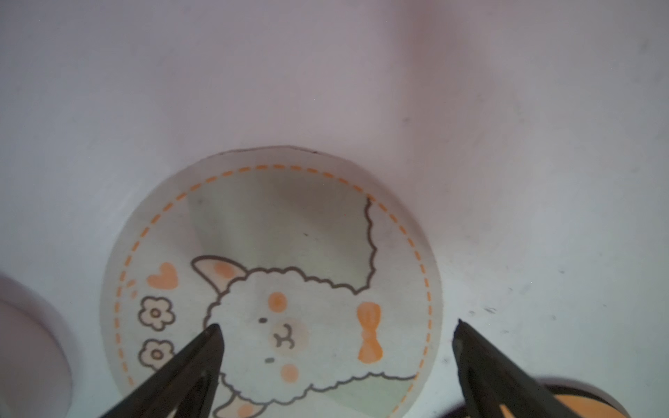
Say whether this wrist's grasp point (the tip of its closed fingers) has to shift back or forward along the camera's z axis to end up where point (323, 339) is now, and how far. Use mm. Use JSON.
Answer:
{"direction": "forward", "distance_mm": 33}

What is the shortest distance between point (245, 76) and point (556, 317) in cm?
21.3

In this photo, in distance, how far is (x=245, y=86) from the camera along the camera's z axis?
0.344 ft

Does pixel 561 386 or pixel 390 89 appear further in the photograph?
pixel 561 386

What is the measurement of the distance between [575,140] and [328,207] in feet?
0.443

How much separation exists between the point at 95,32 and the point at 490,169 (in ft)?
0.619

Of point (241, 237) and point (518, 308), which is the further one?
point (518, 308)

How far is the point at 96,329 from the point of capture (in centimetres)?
11.6

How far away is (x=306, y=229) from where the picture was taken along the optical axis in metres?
0.118

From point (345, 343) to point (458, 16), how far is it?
164 mm

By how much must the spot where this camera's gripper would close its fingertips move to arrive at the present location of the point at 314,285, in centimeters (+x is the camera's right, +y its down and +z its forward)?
(-1.0, -1.1, 2.7)

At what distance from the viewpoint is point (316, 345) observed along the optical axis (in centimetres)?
12.8

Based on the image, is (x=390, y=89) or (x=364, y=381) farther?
(x=364, y=381)

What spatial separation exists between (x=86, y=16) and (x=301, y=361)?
17.7cm

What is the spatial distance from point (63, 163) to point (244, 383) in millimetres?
131

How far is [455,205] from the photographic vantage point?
0.406 ft

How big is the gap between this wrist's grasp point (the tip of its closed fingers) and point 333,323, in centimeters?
3.3

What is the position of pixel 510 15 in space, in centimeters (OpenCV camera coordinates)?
(8.4, -8.5, 11.1)

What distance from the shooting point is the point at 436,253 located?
128 mm

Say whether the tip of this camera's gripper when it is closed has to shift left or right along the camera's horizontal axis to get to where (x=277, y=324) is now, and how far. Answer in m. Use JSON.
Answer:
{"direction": "left", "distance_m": 0.030}

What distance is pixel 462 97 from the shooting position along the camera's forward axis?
115mm

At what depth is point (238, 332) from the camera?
0.123m

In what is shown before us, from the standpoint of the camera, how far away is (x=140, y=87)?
10.1cm

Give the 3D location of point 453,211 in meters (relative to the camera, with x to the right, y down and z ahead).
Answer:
(0.063, 0.003, 0.124)

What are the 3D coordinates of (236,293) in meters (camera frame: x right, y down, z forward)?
(-0.050, 0.042, 0.119)
